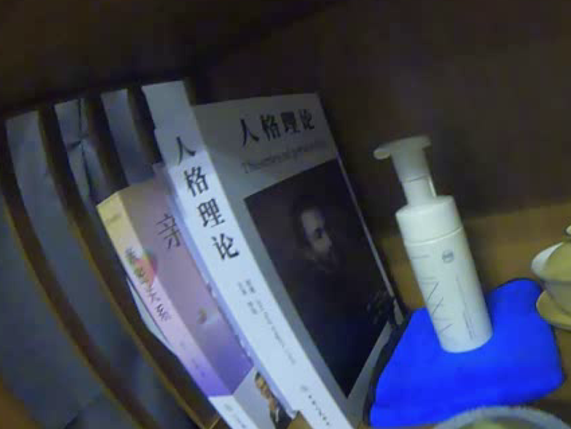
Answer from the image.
Q: what is distance between the tall white pump bottle @ (x=442, y=252) and the dark portrait cover @ (x=288, y=248)
[cm] Answer in JSON.
A: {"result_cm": 10.6}
Q: The bright blue folded cloth @ (x=470, y=369) or point (x=206, y=354): which one is farther away from the camera? Answer in JSON.
A: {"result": "point (x=206, y=354)"}
Q: Measure how far point (x=516, y=96) and the bright blue folded cloth @ (x=470, y=369) are from each other. [cm] Answer in JSON.
A: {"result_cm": 25.5}
